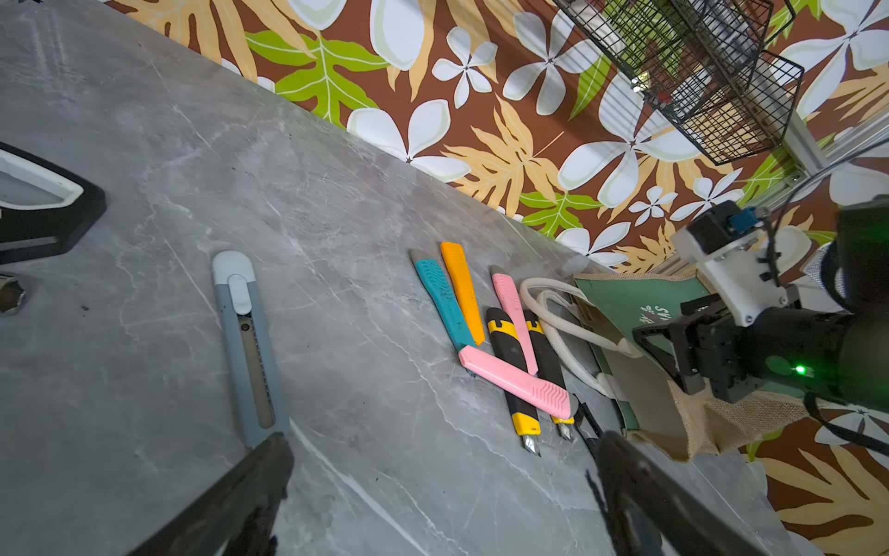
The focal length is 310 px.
> Is the gripper's right side, from the camera's view, the side facing the pink knife located at <504, 284>?
yes
> If you had to nudge the yellow-and-black cutter located at <501, 329> into the gripper's reach, which direction, right or left, in the camera frame would you nudge it?
left
> To bring the yellow-and-black cutter located at <501, 329> and the gripper together by moving only the yellow-and-black cutter located at <501, 329>, which way should it go in the camera view: left or right?
left
